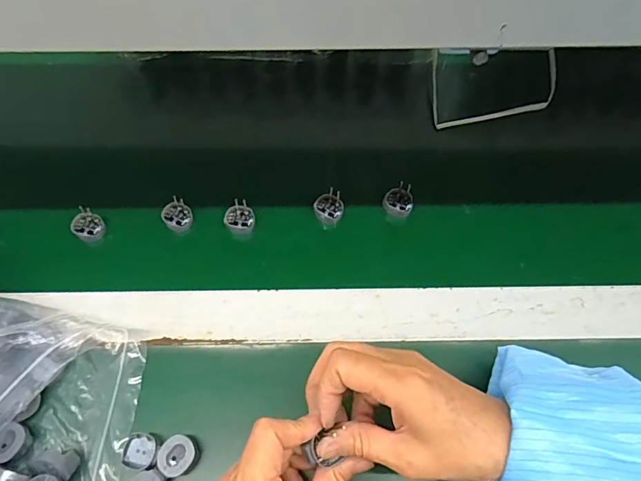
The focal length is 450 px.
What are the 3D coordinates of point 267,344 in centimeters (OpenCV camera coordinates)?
(-4.5, 8.8, 38.2)

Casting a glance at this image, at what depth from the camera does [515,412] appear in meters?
0.26

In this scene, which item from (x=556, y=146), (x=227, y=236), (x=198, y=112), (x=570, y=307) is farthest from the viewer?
(x=556, y=146)

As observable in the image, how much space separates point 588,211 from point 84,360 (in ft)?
1.60

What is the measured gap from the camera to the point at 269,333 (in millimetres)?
387

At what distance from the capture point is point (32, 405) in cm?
35.1

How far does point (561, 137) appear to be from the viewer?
0.78m

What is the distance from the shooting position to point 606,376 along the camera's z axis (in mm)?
285

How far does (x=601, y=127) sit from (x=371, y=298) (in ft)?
1.95

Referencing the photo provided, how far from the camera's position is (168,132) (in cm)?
67.0

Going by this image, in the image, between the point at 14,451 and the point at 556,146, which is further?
the point at 556,146

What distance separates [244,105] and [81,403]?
0.46m

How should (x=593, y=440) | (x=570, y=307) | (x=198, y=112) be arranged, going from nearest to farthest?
(x=593, y=440)
(x=570, y=307)
(x=198, y=112)

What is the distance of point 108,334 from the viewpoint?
372 mm

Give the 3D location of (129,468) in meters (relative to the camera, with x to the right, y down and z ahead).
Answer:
(-0.140, 0.168, 0.332)

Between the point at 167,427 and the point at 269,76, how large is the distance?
479mm

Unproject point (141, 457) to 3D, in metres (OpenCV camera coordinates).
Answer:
(-0.132, 0.161, 0.335)

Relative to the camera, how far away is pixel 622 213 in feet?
1.44

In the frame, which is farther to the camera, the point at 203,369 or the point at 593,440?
the point at 203,369

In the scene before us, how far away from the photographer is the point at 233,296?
0.40m

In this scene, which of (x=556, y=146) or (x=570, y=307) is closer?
(x=570, y=307)

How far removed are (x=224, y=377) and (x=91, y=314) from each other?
0.13 meters

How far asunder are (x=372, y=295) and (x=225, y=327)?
0.433ft
